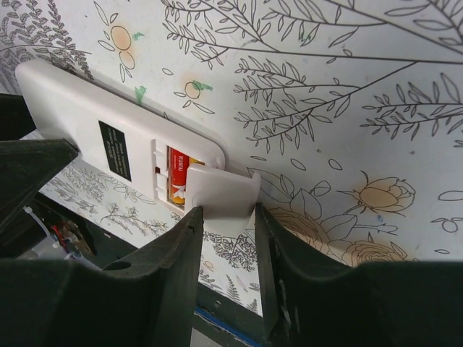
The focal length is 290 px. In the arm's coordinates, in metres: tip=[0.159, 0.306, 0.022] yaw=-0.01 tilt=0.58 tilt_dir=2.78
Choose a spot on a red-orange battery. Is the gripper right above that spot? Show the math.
Red-orange battery: at (179, 162)
Going straight down, the gripper lands at: (229, 213)
Offset right in the picture ≈ -0.025 m
Offset up in the picture ≈ 0.026 m
Picture right, in the arm's axes = (cos(yaw), sin(yaw)) = (cos(-0.01), sin(-0.01)) = (1.000, -0.010)
Picture up, in the arm's axes = (-sin(yaw), cos(yaw)) = (0.010, 1.000)
Move = offset right * picture right + offset up * picture up = -0.025 * (1.000, -0.010) + 0.026 * (0.010, 1.000) = (-0.025, 0.026) m
New position = tip + move = (0.159, 0.306) + (-0.025, 0.026) = (0.134, 0.332) m
Distance to move = sqrt((-0.025)^2 + 0.026^2) = 0.036 m
Lined up (within 0.02 m)? 0.036 >= 0.02, so no
